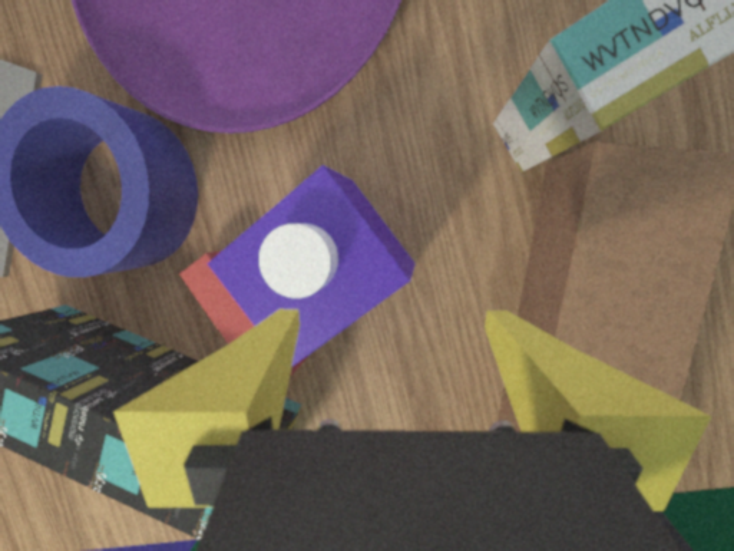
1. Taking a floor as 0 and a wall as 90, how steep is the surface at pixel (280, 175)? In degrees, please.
0
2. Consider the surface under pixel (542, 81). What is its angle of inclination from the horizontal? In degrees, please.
90
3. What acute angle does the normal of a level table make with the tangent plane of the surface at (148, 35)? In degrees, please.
90
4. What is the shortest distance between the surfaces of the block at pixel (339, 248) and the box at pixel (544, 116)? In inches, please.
3.3
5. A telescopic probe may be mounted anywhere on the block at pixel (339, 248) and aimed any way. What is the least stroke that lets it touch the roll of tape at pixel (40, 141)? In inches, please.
2.2
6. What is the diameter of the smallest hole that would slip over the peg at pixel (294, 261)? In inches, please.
1.3
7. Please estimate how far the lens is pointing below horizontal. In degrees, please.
78
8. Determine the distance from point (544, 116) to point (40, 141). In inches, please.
11.3
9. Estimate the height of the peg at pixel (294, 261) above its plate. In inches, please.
0.6
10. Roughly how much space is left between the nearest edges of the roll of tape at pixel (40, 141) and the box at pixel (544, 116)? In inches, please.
7.8
